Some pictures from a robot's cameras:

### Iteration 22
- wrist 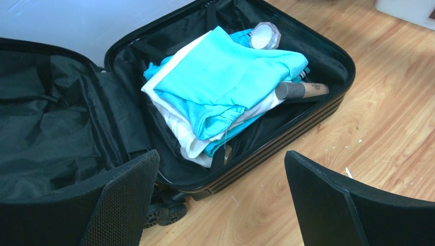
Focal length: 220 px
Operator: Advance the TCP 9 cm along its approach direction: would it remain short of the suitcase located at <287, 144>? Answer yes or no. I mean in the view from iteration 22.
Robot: Yes.

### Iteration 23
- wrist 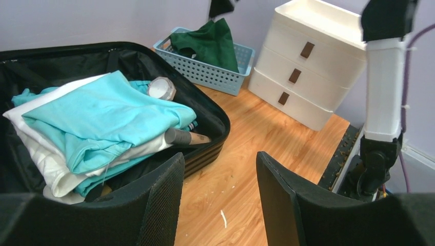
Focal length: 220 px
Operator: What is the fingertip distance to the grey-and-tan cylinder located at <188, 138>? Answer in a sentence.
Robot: The gap from the gripper tips to the grey-and-tan cylinder located at <188, 138> is around 29.6 cm.

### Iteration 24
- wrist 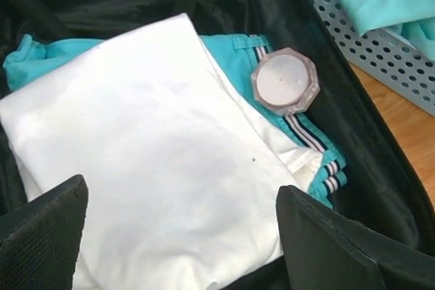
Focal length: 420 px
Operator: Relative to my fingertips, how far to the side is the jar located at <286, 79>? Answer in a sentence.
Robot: The horizontal offset in the image from the tool tip to the jar located at <286, 79> is 10.4 cm to the right.

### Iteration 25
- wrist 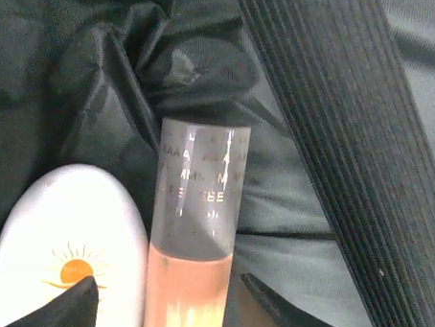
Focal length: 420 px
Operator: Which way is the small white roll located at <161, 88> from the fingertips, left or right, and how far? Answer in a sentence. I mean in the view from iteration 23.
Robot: To be in line with the small white roll located at <161, 88>, the fingertips should slide 14.9 cm to the left.
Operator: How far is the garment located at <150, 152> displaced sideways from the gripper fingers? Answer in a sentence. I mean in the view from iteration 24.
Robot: The lateral offset of the garment located at <150, 152> from the gripper fingertips is 2.9 cm to the left.
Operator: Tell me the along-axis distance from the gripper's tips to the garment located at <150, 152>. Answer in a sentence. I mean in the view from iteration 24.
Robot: The remaining forward travel before the fingers are even with the garment located at <150, 152> is 14.4 cm.
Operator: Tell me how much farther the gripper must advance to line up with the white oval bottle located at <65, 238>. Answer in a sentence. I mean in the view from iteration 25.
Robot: Depth-wise, along the approach, the white oval bottle located at <65, 238> lies in front of the fingers by 0.7 cm.
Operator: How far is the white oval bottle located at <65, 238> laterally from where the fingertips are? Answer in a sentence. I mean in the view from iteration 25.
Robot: The left-right offset of the white oval bottle located at <65, 238> with respect to the end effector is 3.5 cm to the left.
